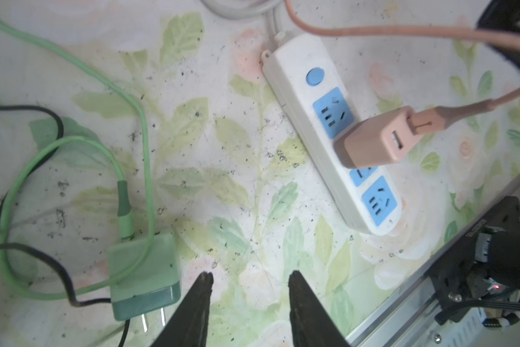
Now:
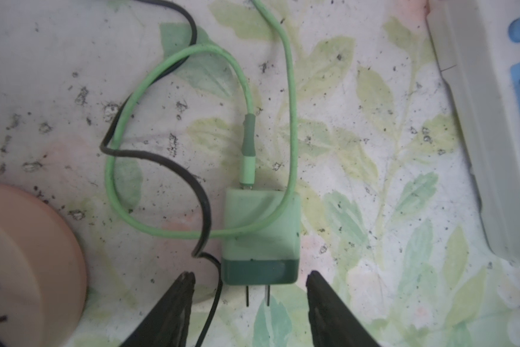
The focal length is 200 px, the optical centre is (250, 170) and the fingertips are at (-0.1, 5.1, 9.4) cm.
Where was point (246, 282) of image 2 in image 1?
[134, 314]
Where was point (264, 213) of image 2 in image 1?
[139, 257]
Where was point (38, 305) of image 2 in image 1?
out of view
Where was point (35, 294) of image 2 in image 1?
out of view
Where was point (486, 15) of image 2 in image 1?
[288, 72]
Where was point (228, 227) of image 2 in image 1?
[110, 276]
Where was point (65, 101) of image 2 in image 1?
out of view
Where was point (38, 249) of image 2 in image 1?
out of view
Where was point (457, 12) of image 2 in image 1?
[274, 69]
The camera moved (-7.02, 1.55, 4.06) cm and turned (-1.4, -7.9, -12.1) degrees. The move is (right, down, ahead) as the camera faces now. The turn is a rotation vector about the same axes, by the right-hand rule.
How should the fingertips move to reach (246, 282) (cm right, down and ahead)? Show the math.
Same point in image 1: (134, 314)
Lens distortion: small
Corrected for the turn = (134, 314) rotated by (1.4, 7.9, 12.1) degrees = (146, 274)
Shift in x = 146 - 246 = -100 px
Pixels from centre = 146 - 250 = -104 px
Depth = (focal length * move right - pixels from centre * move ahead) / shift = (200 * (-7.02) - (-104) * 4.06) / (-100) = (-1404 - (-422.24)) / (-100) = -981.76 / (-100) = 9.8 cm
Right of the camera: about -0.2 cm
Down from the camera: about 5.1 cm
From the fingertips = (right, down, depth) - fingertips = (-0.2, 5.1, 9.8) - (-0.1, 5.1, 9.4) = (-0.1, 0.0, 0.4) cm
Between the fingers? yes
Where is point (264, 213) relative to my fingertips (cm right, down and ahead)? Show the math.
Same point in image 1: (139, 257)
Lens distortion: small
Corrected for the turn = (139, 257) rotated by (1.4, 7.9, 12.1) degrees = (160, 225)
Shift in x = 160 - 264 = -104 px
Pixels from centre = 160 - 250 = -90 px
Depth = (focal length * move right - pixels from centre * move ahead) / shift = (200 * (-7.02) - (-90) * 4.06) / (-104) = (-1404 - (-365.4)) / (-104) = -1038.6 / (-104) = 10.0 cm
Right of the camera = (x - centre x) * depth / focal length = (264 - 250) * 10.0 / 200 = 0.7 cm
Down from the camera = (y - centre y) * depth / focal length = (213 - 170) * 10.0 / 200 = 2.1 cm
From the fingertips = (right, down, depth) - fingertips = (0.7, 2.1, 10.0) - (-0.1, 5.1, 9.4) = (0.8, -3.0, 0.6) cm
Between the fingers? no
